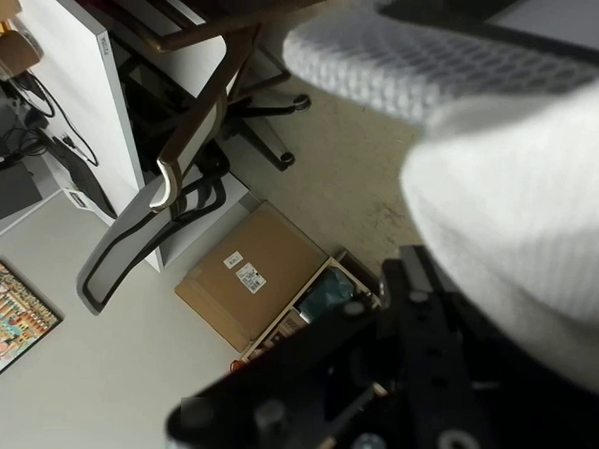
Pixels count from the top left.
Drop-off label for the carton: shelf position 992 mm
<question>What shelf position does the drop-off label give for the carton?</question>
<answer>The label gives a shelf position of 992 mm.</answer>
<question>So how far is the cardboard box @ (257, 274) from the spot @ (363, 69)?</question>
<answer>2.25 m</answer>
<question>Is it the point at (30, 347) or the point at (557, 330) that's closer to the camera?</question>
<answer>the point at (557, 330)</answer>
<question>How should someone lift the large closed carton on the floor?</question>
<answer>With both hands, supporting its base.</answer>
<question>Determine whether the point at (47, 269) is located at a distance greater than 0.9 m from the camera. Reply YES or NO.</question>
<answer>YES</answer>
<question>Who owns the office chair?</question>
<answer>The photo can't tell.</answer>
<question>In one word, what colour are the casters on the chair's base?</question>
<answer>Black</answer>
<question>Taking the spot @ (363, 69) as the closer one, how much farther is the cardboard box @ (257, 274)?</question>
<answer>2.22 m</answer>
